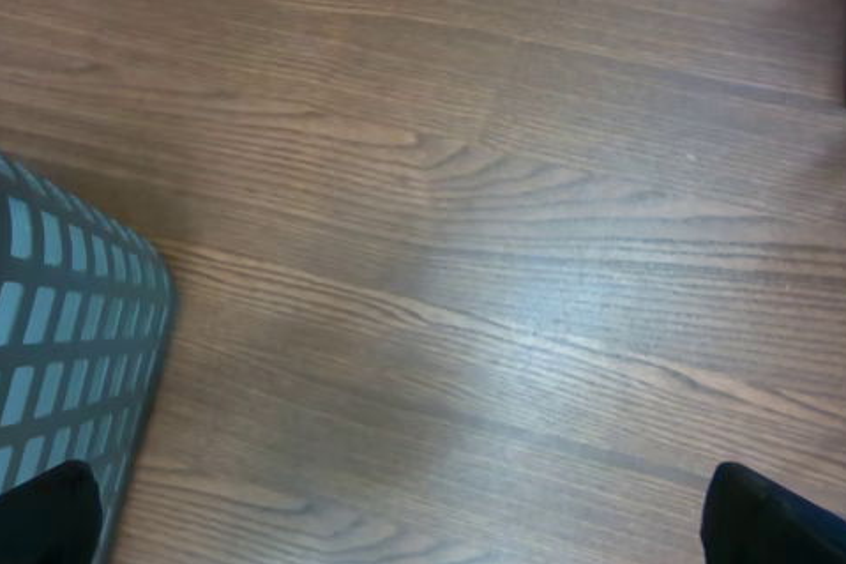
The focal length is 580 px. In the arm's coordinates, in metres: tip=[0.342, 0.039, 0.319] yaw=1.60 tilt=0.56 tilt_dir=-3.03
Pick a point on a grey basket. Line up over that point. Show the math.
Grey basket: at (4, 315)
Spot straight below the gripper: (414, 381)
Offset right in the image: about -0.158 m
Offset up in the image: about 0.036 m
Image right, in the arm's axes = (cos(yaw), sin(yaw)) = (cos(1.60), sin(1.60)) = (-0.029, 1.000)
Image up, in the arm's axes = (-sin(yaw), cos(yaw)) = (-1.000, -0.029)
Move = offset right * image right + offset up * image up = -0.158 * (-0.029, 1.000) + 0.036 * (-1.000, -0.029) = (-0.031, -0.159) m
Goal = tip + move = (0.342, 0.039) + (-0.031, -0.159) = (0.311, -0.120) m
Length of the move = sqrt((-0.031)^2 + (-0.159)^2) = 0.162 m
Lined up before the move (within 0.02 m)? 0.162 >= 0.02, so no
